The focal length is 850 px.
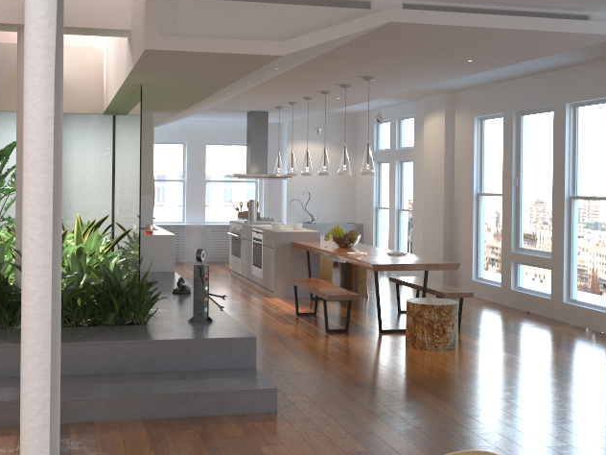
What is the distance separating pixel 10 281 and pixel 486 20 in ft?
14.0

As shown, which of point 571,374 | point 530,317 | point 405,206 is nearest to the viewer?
point 571,374

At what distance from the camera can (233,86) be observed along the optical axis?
304 inches

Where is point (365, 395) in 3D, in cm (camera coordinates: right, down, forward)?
(43, 115, 593)

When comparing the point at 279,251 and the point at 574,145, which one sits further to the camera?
the point at 279,251

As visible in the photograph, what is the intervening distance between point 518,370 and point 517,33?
8.61ft

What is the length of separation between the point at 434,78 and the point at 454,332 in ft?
8.63

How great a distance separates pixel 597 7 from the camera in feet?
19.7

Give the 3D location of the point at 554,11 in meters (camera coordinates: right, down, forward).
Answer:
(1.79, -1.54, 6.09)

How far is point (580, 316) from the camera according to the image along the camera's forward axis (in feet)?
29.5

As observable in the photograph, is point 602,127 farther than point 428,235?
No

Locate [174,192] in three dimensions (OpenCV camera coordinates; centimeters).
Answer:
(-233, -63, 1527)

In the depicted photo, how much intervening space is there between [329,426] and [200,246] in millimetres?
10432

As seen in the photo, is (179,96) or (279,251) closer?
(179,96)

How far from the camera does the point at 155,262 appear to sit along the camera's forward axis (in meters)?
10.1

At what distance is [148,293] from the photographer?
6.64 metres

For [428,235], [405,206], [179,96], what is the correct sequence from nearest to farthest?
[179,96] → [428,235] → [405,206]

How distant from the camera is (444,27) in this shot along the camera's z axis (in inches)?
229

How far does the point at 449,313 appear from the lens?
756 cm

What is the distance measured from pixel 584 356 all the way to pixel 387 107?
24.1ft

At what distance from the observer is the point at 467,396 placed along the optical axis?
595cm

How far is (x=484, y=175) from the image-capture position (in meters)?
11.2

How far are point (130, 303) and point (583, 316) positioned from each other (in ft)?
16.2
